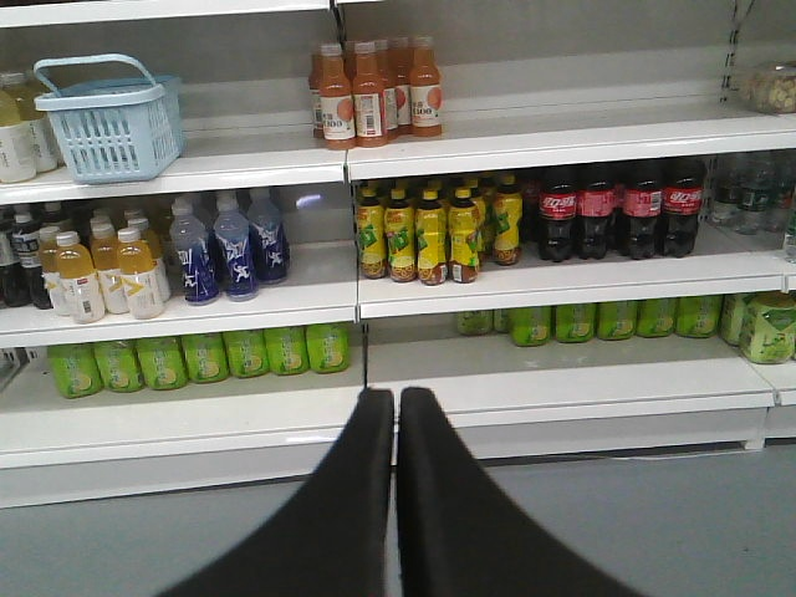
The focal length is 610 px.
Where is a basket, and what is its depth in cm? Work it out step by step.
Pixel: (118, 138)
Edges: (50, 123), (179, 113)
Span in the image = √((179 − 50)² + (123 − 113)²) = 129 px
True span ≈ 24.1 cm
Depth = focal length × true span / span in the image = 610 × 24.1 / 129 = 114.0 cm
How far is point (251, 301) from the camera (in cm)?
131.3
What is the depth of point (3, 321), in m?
1.28
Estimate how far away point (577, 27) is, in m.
1.41
